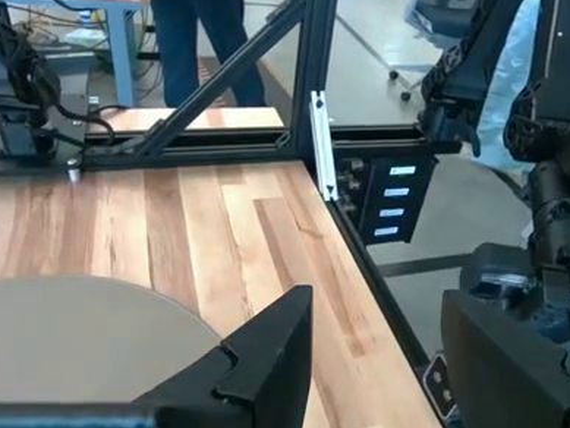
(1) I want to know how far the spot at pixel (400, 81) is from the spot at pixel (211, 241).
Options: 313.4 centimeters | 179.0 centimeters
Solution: 313.4 centimeters
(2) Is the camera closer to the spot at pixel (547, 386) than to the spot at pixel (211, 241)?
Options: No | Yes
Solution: Yes
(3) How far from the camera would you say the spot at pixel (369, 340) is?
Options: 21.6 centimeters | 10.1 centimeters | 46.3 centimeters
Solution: 46.3 centimeters
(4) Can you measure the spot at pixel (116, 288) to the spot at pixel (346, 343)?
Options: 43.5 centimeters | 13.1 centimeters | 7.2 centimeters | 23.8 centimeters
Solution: 23.8 centimeters
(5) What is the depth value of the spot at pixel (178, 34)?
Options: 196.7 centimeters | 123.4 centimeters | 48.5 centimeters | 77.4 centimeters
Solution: 196.7 centimeters
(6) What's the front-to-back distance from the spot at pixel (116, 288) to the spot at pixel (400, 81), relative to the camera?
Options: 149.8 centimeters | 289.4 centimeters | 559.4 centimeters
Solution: 289.4 centimeters
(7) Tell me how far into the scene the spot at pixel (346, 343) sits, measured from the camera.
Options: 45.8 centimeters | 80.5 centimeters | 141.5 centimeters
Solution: 45.8 centimeters
